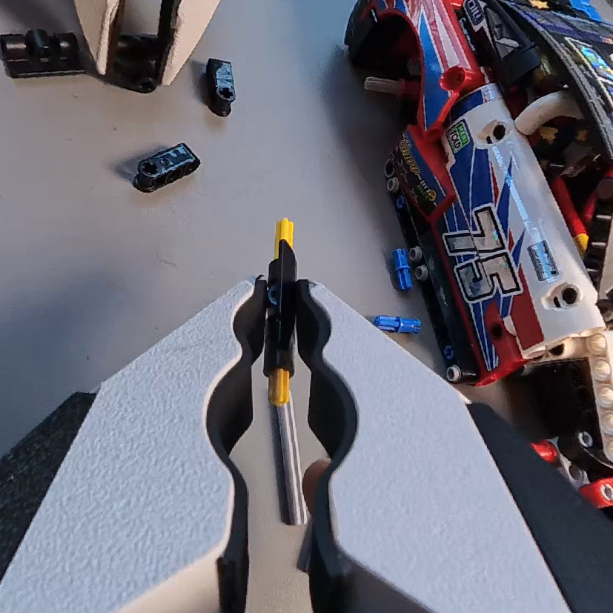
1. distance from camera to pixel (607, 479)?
18.1 centimeters
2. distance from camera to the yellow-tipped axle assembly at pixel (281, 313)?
13.8 centimeters
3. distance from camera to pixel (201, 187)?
20.6 centimeters
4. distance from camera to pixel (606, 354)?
17.9 centimeters
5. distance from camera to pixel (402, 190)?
23.5 centimeters
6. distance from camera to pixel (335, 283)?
20.9 centimeters
